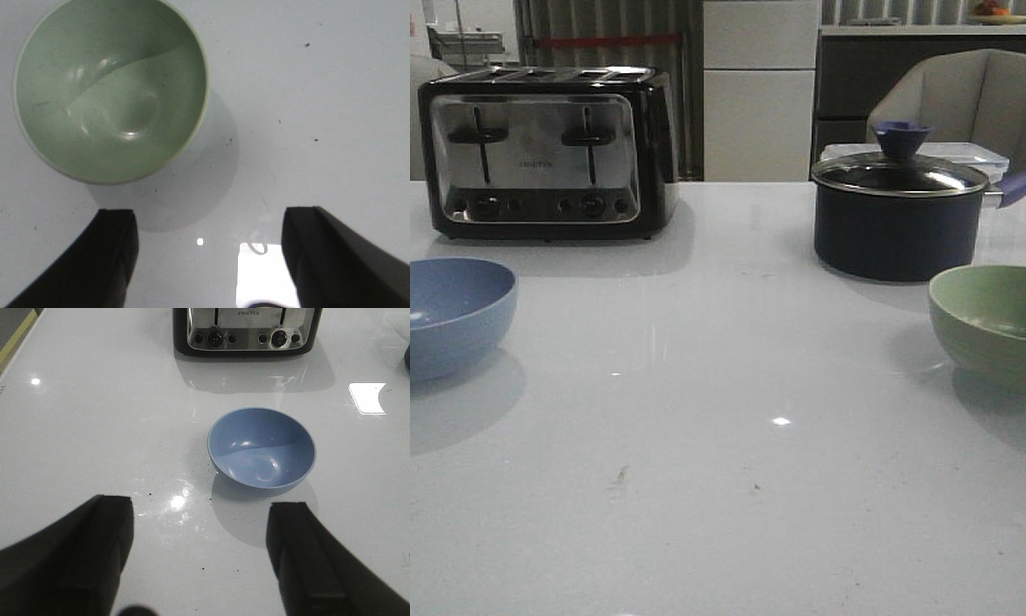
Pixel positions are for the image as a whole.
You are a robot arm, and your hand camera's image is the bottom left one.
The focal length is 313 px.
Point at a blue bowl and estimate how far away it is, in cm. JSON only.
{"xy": [261, 447], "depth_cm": 45.3}
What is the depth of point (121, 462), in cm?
44.0
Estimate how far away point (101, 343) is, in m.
0.637
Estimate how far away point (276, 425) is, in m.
0.440
